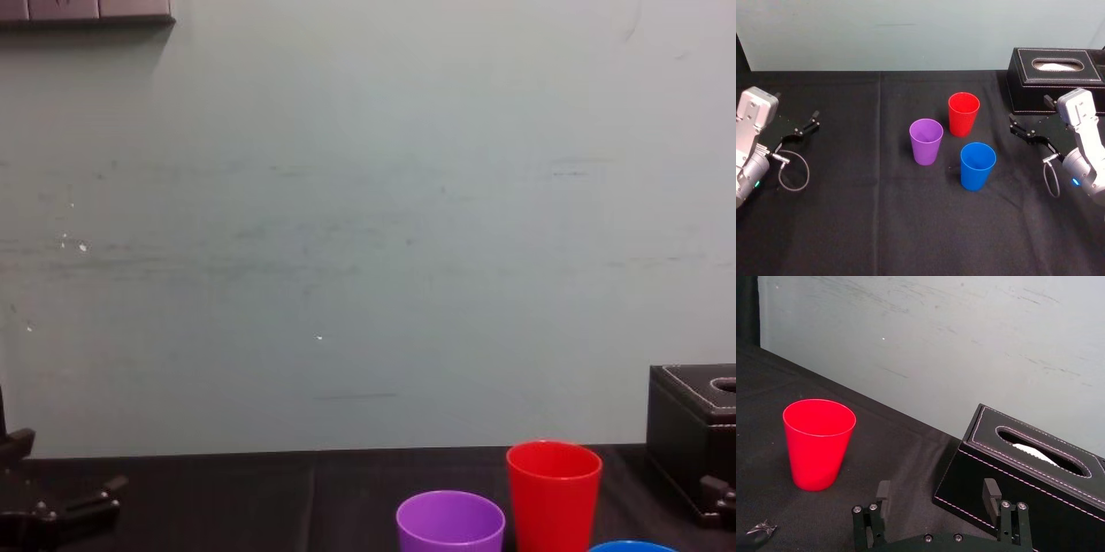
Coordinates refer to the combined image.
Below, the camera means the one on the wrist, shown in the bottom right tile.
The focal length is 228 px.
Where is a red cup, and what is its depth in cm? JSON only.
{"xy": [818, 445], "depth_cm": 19.5}
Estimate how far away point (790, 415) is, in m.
0.213
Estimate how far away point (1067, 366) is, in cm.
57.1
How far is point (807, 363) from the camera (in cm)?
81.5
